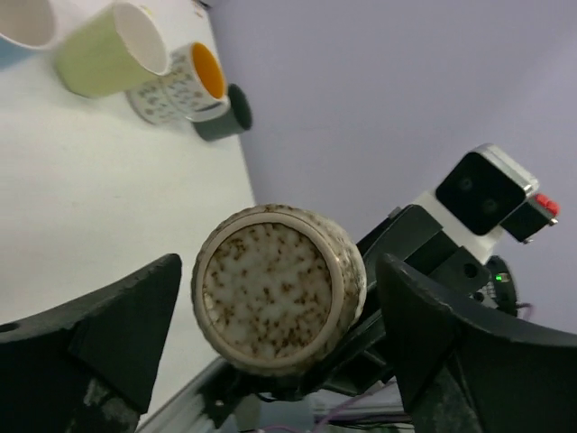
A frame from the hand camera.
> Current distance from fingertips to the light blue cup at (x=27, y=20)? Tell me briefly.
approx 13.1 inches
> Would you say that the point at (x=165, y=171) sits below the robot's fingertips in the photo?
No.
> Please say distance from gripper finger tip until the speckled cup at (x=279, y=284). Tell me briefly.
About 0.4 inches from the speckled cup at (x=279, y=284).
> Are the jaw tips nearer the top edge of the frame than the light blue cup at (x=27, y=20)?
No.
